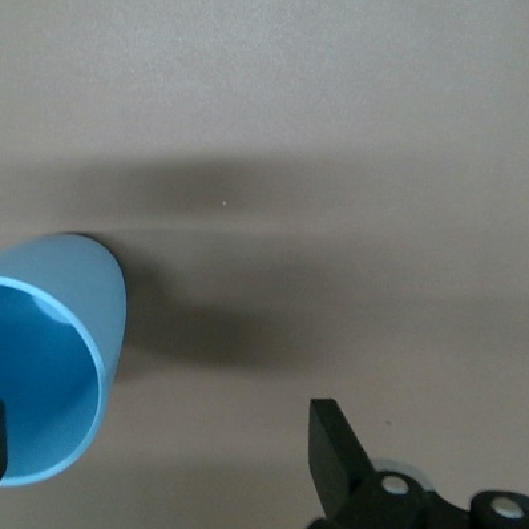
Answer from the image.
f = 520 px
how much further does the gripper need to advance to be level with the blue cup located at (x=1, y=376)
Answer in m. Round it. 0.08
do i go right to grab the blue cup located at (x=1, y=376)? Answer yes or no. No
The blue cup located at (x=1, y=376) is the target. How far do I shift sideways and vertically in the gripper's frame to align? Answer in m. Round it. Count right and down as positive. [-0.08, 0.02]
